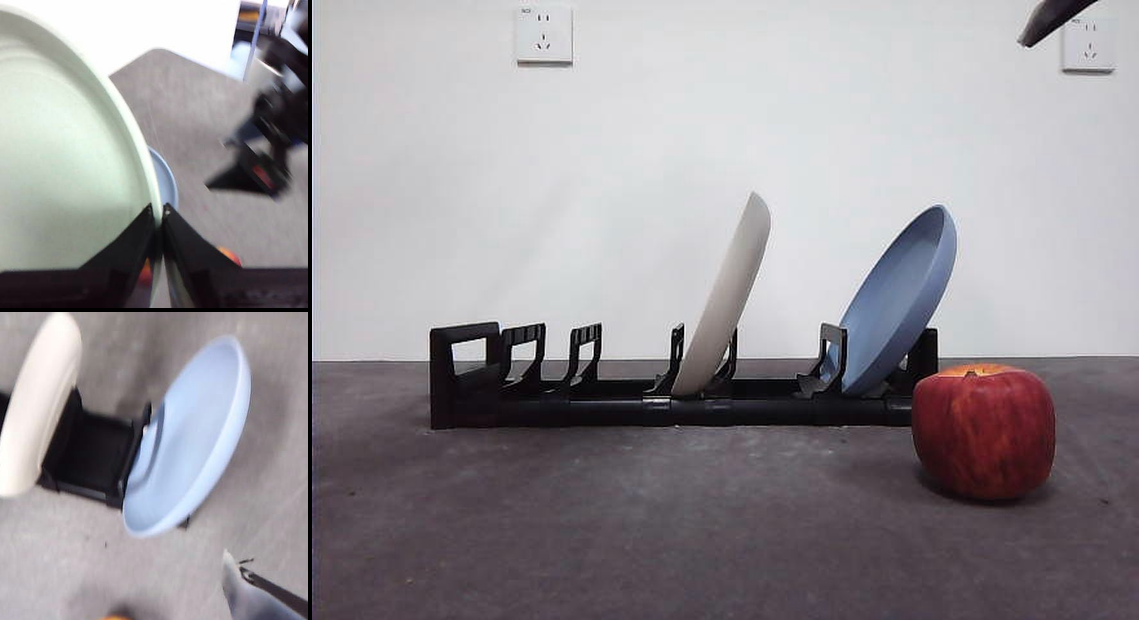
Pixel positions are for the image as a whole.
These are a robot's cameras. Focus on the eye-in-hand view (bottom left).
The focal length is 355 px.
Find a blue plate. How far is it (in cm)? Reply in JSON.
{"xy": [191, 438], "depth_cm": 35.6}
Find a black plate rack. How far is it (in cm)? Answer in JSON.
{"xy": [89, 458], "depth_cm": 45.3}
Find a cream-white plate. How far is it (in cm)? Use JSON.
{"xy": [39, 403], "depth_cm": 29.7}
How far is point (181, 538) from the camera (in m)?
0.410
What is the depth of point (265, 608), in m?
0.090
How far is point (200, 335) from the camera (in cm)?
48.8
